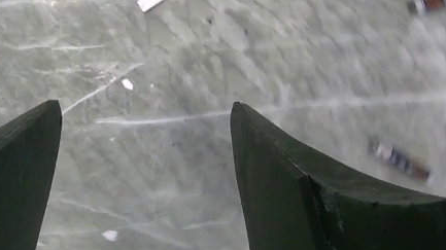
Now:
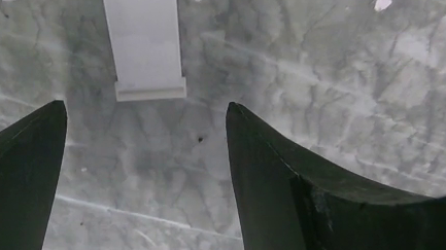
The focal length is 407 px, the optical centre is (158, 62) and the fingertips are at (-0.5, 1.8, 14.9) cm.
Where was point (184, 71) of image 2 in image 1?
out of view
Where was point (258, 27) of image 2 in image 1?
out of view
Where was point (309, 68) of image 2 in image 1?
out of view
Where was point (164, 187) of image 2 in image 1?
[211, 77]
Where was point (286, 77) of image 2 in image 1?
out of view
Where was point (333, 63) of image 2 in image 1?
out of view
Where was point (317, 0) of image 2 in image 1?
out of view
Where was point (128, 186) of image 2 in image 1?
[187, 88]
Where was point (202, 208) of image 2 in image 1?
[249, 85]
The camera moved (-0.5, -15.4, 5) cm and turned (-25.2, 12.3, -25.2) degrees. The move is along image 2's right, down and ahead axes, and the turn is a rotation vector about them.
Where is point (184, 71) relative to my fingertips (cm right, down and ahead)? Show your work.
In image 1: out of view, so can't triangulate
Depth by eye ≈ 15.1 cm
Right of the camera = (x − centre x) × depth / focal length = (184 − 158) × 15.1 / 407 = 1.0 cm
Down from the camera = (y − centre y) × depth / focal length = (71 − 62) × 15.1 / 407 = 0.3 cm
From the fingertips = (right, down, depth) − fingertips = (1.0, 0.3, 15.1) − (-0.5, 1.8, 14.9) = (1.5, -1.5, 0.2) cm
Between the fingers? maybe
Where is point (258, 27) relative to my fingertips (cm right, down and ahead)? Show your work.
In image 1: out of view, so can't triangulate
Depth by eye ≈ 14.0 cm
Right of the camera = (x − centre x) × depth / focal length = (258 − 158) × 14.0 / 407 = 3.4 cm
Down from the camera = (y − centre y) × depth / focal length = (27 − 62) × 14.0 / 407 = -1.2 cm
From the fingertips = (right, down, depth) − fingertips = (3.4, -1.2, 14.0) − (-0.5, 1.8, 14.9) = (3.9, -3.0, -0.9) cm
Between the fingers? no
